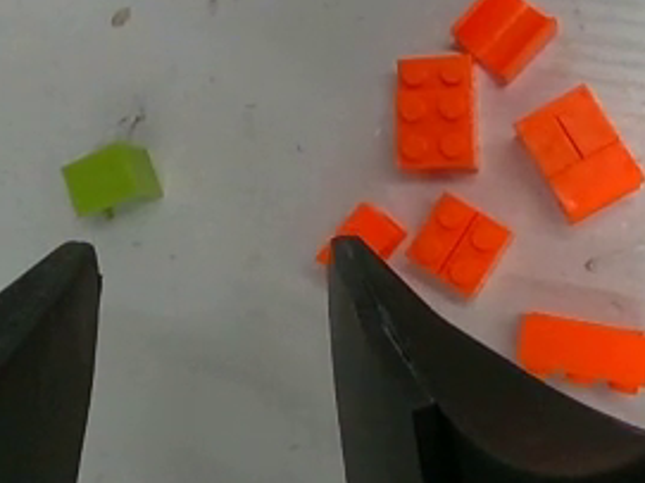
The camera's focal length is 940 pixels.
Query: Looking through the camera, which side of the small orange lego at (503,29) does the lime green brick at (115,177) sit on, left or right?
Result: Left.
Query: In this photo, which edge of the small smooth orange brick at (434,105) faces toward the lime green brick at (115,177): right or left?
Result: Left.
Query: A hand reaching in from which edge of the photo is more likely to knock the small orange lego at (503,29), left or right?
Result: Right.
